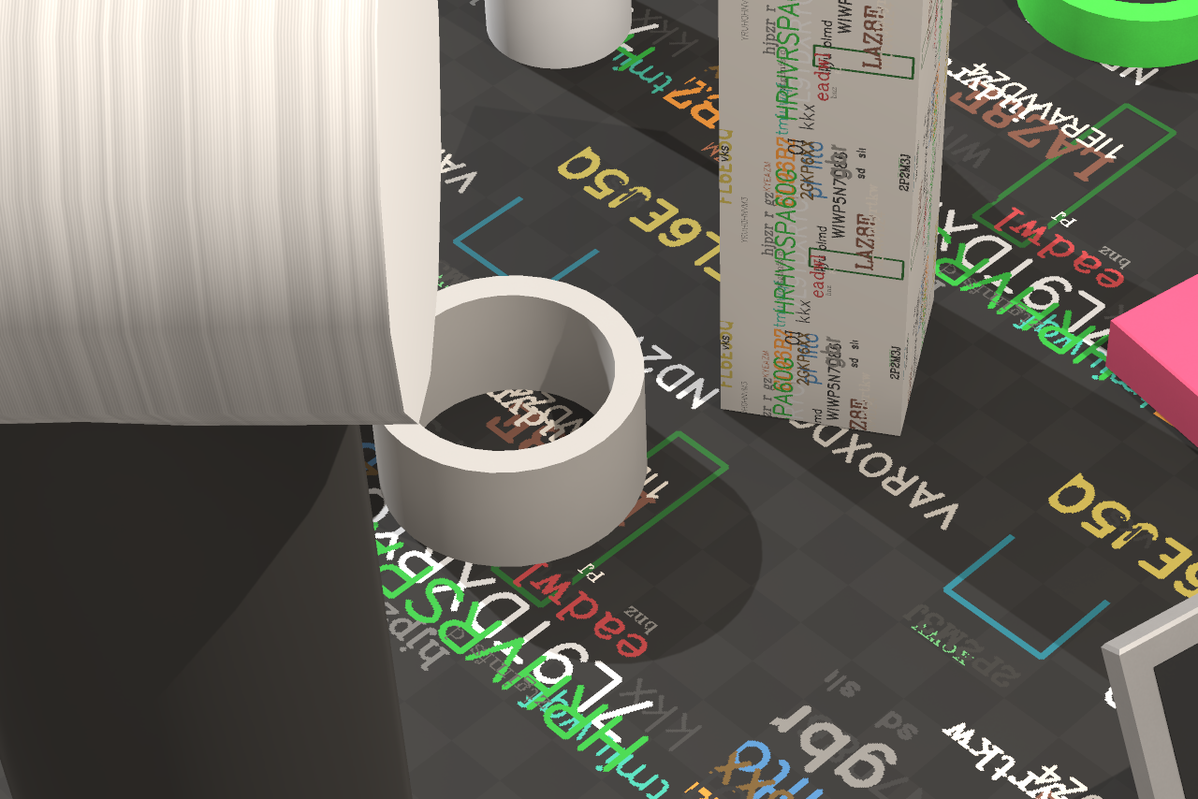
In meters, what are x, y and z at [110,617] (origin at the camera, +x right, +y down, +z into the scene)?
(-0.085, 0.038, 0.560)

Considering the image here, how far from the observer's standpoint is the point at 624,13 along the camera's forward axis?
4.274 feet

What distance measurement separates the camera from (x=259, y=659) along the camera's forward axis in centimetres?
58.1

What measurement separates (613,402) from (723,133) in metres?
0.102

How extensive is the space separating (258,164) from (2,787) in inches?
24.64

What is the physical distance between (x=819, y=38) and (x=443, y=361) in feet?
0.667

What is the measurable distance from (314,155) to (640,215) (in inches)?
30.44

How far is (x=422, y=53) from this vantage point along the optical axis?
53.6 cm

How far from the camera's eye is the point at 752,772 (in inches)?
41.31

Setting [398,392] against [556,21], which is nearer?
[398,392]

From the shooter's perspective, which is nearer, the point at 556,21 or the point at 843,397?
the point at 843,397

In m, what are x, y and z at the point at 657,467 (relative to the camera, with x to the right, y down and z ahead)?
(0.021, 0.024, 1.145)

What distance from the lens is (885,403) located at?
3.743ft

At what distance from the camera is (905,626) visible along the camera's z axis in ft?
3.577

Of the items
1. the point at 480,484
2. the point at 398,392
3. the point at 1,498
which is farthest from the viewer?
the point at 480,484

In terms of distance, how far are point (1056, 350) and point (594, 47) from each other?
9.49 inches

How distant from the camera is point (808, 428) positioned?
1156 millimetres

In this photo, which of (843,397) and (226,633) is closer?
(226,633)

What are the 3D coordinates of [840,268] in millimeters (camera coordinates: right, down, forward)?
(83, -45, 1099)

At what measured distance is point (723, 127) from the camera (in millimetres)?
1066

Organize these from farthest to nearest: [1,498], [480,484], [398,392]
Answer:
[480,484] → [1,498] → [398,392]

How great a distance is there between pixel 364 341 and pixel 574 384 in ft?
2.229

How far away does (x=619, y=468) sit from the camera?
1107 mm
